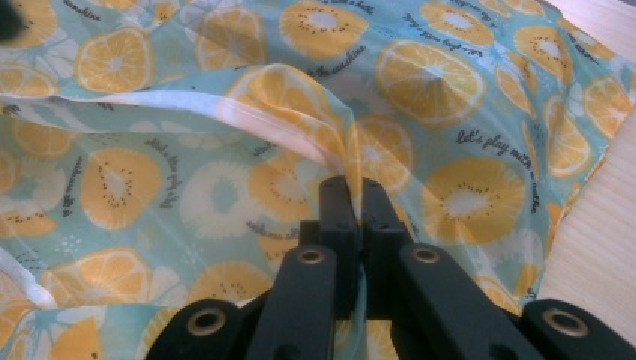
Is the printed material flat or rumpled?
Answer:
Rumpled, with a fold pinched up
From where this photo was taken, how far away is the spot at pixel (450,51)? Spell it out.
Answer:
Fifteen centimetres
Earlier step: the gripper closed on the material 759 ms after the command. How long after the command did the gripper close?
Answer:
759 ms
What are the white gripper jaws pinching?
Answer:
The jaws are black; they're pinching thin printed material
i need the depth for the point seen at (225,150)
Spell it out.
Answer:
Sixteen centimetres
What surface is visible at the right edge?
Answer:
A light, wood-like surface
